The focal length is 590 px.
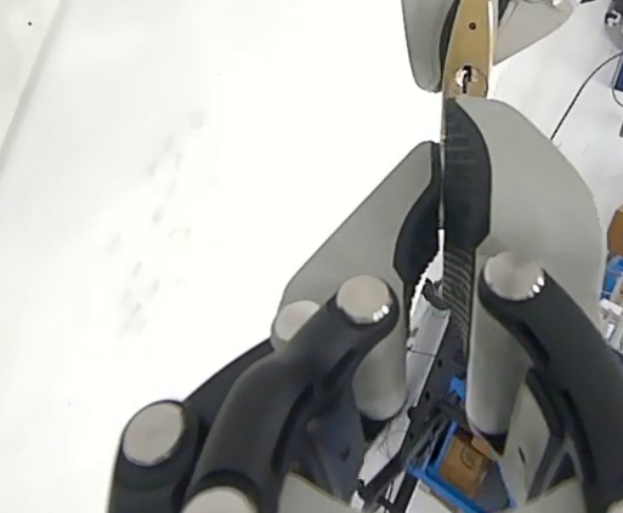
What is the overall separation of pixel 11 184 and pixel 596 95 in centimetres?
371.8

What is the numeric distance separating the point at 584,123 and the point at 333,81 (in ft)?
11.634

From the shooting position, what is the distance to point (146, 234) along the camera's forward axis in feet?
1.010

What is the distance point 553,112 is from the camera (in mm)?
2826

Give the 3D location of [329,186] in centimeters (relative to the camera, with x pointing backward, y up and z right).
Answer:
(-39.5, 4.8, 1.5)

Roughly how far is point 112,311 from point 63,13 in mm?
153

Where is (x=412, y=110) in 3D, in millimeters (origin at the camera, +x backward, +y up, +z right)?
(-424, 111, 79)

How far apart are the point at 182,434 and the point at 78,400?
27.8 cm

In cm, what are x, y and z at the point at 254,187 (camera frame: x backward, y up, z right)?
(-34.4, 4.1, -3.1)

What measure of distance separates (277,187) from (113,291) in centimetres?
10.8

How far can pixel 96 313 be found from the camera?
0.314 meters

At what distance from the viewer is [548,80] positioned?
2569 mm

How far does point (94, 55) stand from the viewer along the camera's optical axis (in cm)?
24.1

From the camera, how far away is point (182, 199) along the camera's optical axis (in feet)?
1.023

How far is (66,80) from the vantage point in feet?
0.785

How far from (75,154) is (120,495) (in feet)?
0.687

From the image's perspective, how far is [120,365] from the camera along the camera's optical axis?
34.4 centimetres

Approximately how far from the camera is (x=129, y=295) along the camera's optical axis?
12.65 inches
